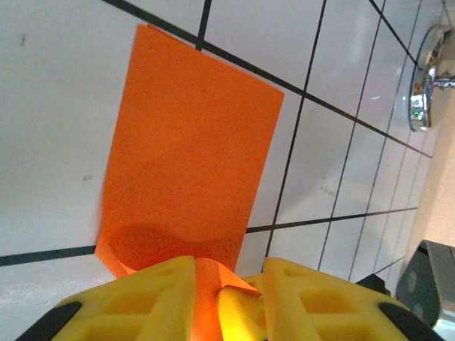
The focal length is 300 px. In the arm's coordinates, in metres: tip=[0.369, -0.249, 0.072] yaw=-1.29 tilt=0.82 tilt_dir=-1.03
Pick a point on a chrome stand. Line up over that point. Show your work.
Chrome stand: pixel (428, 79)
Spot straight below the gripper: (130, 212)
Gap right in the picture ≈ 0.403 m
Gap up in the picture ≈ 0.060 m
Picture right, in the arm's axes = (cos(yaw), sin(yaw)) = (cos(-1.29), sin(-1.29)) = (0.277, -0.961)
Picture up, in the arm's axes = (-sin(yaw), cos(yaw)) = (0.961, 0.277)
Move = gap right × picture right + gap up × picture up = 0.403 × (0.277, -0.961) + 0.060 × (0.961, 0.277) = (0.169, -0.371) m
Goal = tip + move = (0.369, -0.249) + (0.169, -0.371) = (0.538, -0.620) m
Length of the move = √(0.169² + (-0.371)²) = 0.408 m
Already lined up (within 0.02 m)? 0.408 ≥ 0.02, so no
